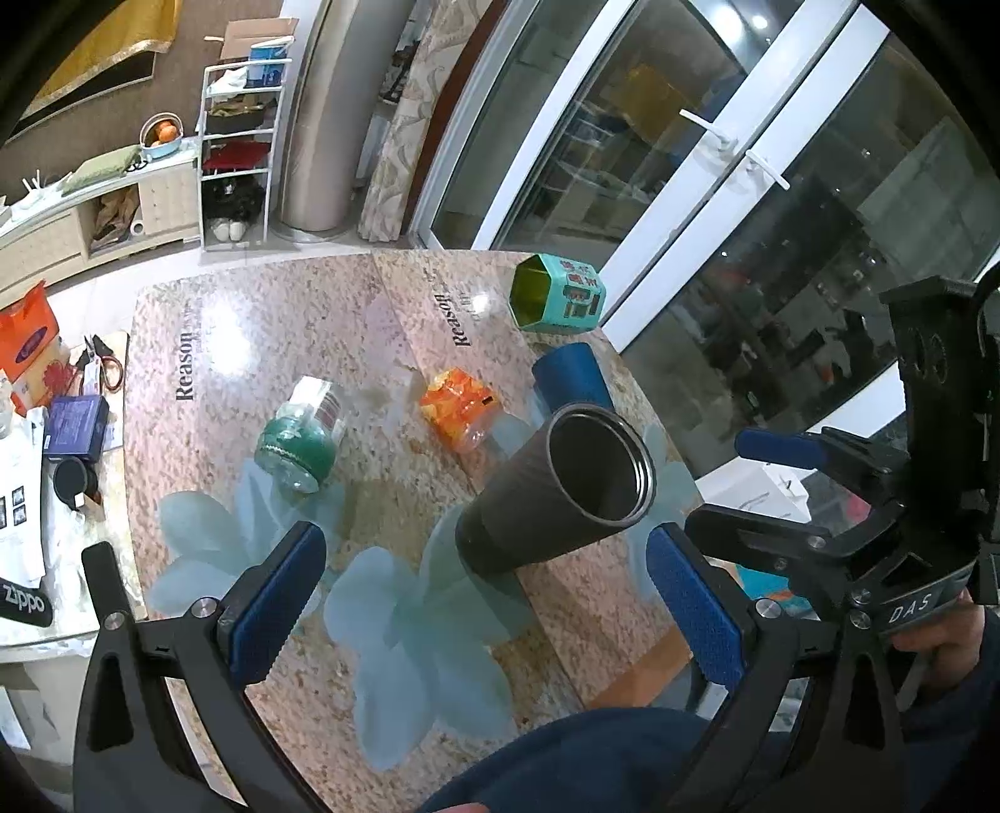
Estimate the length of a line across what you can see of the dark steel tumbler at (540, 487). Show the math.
Actual size ≈ 6.6 cm
Edge pixels: (511, 458), (594, 541)
Apparent size = sqrt((594 - 511)^2 + (541 - 458)^2) = 117 px
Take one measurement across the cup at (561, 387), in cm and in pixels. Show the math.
Actual size ≈ 7.1 cm
Edge pixels: (541, 395), (600, 373)
Apparent size = sqrt((600 - 541)^2 + (395 - 373)^2) = 63 px
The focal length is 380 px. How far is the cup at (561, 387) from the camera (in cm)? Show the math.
Depth = focal length * actual size / apparent size = 380 * 7.1 / 63 = 42.8 cm
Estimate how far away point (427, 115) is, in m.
1.123
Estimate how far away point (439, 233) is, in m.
1.638
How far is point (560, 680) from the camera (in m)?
0.287
